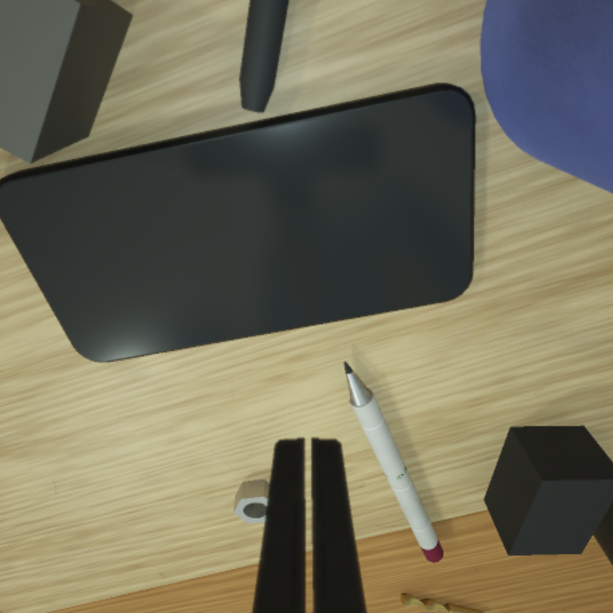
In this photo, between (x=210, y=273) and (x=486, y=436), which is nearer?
(x=210, y=273)

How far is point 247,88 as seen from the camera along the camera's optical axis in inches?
4.86

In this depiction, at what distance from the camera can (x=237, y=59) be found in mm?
128

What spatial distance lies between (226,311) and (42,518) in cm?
16.5

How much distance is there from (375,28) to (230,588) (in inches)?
11.74

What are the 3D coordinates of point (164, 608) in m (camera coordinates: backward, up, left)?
(-0.279, -0.193, 0.091)

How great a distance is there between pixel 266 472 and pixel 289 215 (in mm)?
132

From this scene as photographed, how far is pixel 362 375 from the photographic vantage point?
18.7 centimetres

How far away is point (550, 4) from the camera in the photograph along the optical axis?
93 mm

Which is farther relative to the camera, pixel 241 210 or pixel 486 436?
pixel 486 436

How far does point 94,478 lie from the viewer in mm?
212

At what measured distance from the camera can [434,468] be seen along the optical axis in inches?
8.59

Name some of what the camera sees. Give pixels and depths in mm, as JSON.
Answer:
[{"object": "plug", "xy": [266, 23], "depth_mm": 115}, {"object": "block", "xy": [19, 47], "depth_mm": 93}, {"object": "nut", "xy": [249, 496], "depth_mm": 209}, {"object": "pen", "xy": [393, 464], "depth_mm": 200}, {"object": "phone", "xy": [254, 225], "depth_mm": 144}]

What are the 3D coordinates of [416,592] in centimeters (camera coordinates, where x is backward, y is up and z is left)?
(-28.2, -18.5, -7.1)

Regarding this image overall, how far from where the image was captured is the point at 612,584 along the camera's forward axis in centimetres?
28.7

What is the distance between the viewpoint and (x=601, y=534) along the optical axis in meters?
0.23
